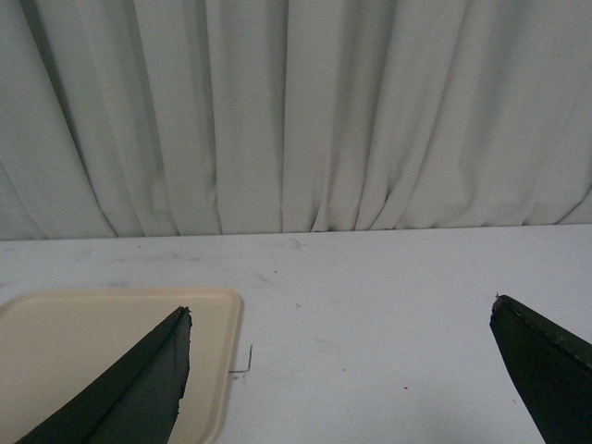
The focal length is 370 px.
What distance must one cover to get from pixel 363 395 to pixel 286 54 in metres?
0.394

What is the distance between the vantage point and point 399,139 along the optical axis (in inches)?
19.88

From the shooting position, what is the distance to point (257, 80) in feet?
1.501

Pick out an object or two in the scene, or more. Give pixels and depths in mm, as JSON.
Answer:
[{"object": "plate", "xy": [84, 343], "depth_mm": 418}]

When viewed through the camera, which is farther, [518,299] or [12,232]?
[12,232]

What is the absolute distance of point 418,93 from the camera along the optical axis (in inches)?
18.42

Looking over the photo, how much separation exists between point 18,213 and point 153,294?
28.4 cm

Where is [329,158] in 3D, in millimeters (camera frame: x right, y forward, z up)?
(46, 513, 94)

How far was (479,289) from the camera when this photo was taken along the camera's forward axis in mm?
493

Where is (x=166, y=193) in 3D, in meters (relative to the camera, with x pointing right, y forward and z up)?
(-0.197, 0.555, 0.049)

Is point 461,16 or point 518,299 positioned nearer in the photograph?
point 461,16

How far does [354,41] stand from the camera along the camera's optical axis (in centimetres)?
45.0

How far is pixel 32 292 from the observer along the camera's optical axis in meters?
0.487

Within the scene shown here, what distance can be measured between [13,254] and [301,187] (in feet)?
1.528

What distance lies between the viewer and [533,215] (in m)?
0.616

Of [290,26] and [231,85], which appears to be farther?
[231,85]

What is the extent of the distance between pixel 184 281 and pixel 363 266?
255mm

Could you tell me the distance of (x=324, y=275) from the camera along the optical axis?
0.523 metres
